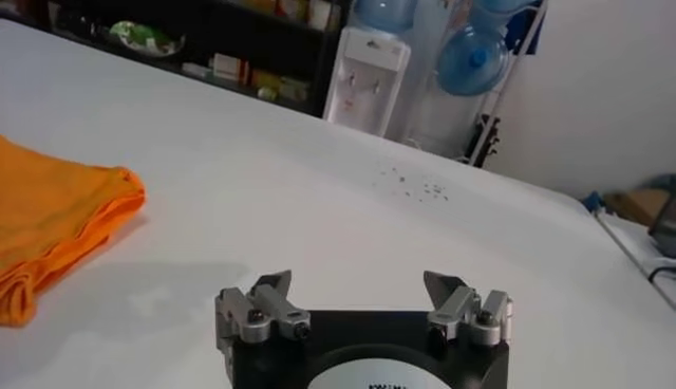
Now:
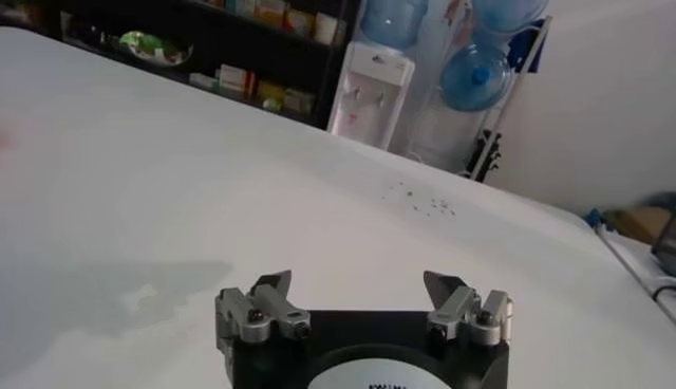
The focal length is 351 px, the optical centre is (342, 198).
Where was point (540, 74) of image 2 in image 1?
[538, 56]
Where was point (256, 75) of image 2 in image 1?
[250, 63]
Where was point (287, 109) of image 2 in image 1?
[283, 97]
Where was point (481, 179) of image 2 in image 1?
[479, 164]
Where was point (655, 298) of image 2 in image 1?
[651, 280]
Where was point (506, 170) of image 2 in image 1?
[504, 154]
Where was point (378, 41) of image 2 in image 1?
[373, 26]
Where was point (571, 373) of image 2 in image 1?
[566, 358]
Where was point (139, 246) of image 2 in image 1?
[125, 240]
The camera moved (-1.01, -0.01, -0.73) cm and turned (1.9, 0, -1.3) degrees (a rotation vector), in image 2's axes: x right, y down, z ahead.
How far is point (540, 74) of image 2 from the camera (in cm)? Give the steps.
In image 1: (538, 56)
Lens distortion: small
With the camera's turn undone = (538, 56) rotated by (-1.9, 0, 1.3) degrees = (539, 74)
Shift in x = 539 − 540 = -1 px, too small to triangulate
Depth ≈ 166.9 cm
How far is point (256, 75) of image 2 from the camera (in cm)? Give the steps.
In image 1: (250, 63)
Lens distortion: small
With the camera's turn undone = (250, 63) rotated by (-1.9, 0, 1.3) degrees = (254, 74)
Shift in x = 254 − 256 = -2 px, too small to triangulate
Depth ≈ 189.1 cm
